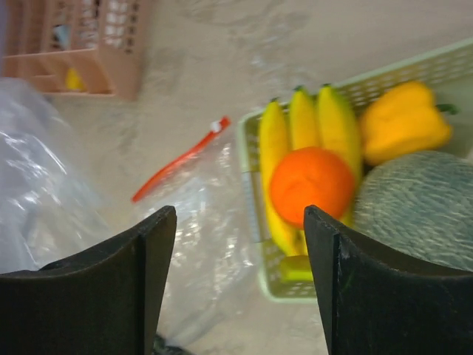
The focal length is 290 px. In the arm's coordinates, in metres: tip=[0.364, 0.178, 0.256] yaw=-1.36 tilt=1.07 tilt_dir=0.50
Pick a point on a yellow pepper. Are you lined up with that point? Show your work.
Yellow pepper: at (403, 123)
Spot straight below the gripper: (301, 212)
Error right in the picture ≈ 0.082 m
Error up in the picture ≈ 0.080 m
Picture right, in the arm's axes = (cos(yaw), sin(yaw)) = (cos(-1.36), sin(-1.36)) = (0.209, -0.978)
Picture up, in the arm's axes = (-sin(yaw), cos(yaw)) = (0.978, 0.209)
Move = error right × picture right + error up × picture up = 0.082 × (0.209, -0.978) + 0.080 × (0.978, 0.209) = (0.095, -0.063) m
Goal = tip + move = (0.364, 0.178) + (0.095, -0.063) = (0.459, 0.115) m
Length of the move = √(0.095² + (-0.063)²) = 0.114 m
Lined up (within 0.02 m)? 0.114 ≥ 0.02, so no
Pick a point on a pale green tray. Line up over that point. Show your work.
Pale green tray: at (444, 68)
Spot straight below the gripper: (301, 212)
Error right in the picture ≈ 0.119 m
Error up in the picture ≈ 0.132 m
Picture right, in the arm's axes = (cos(yaw), sin(yaw)) = (cos(-1.36), sin(-1.36)) = (0.209, -0.978)
Picture up, in the arm's axes = (-sin(yaw), cos(yaw)) = (0.978, 0.209)
Move = error right × picture right + error up × picture up = 0.119 × (0.209, -0.978) + 0.132 × (0.978, 0.209) = (0.154, -0.089) m
Goal = tip + move = (0.364, 0.178) + (0.154, -0.089) = (0.518, 0.089) m
Length of the move = √(0.154² + (-0.089)²) = 0.178 m
Lined up before moving (within 0.02 m)? 0.178 ≥ 0.02, so no
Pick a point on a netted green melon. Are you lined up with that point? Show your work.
Netted green melon: at (414, 203)
Spot straight below the gripper: (301, 212)
Error right in the picture ≈ 0.084 m
Error up in the picture ≈ 0.006 m
Picture right, in the arm's axes = (cos(yaw), sin(yaw)) = (cos(-1.36), sin(-1.36)) = (0.209, -0.978)
Picture up, in the arm's axes = (-sin(yaw), cos(yaw)) = (0.978, 0.209)
Move = error right × picture right + error up × picture up = 0.084 × (0.209, -0.978) + 0.006 × (0.978, 0.209) = (0.023, -0.081) m
Goal = tip + move = (0.364, 0.178) + (0.023, -0.081) = (0.387, 0.097) m
Length of the move = √(0.023² + (-0.081)²) = 0.084 m
Lined up (within 0.02 m)? 0.084 ≥ 0.02, so no
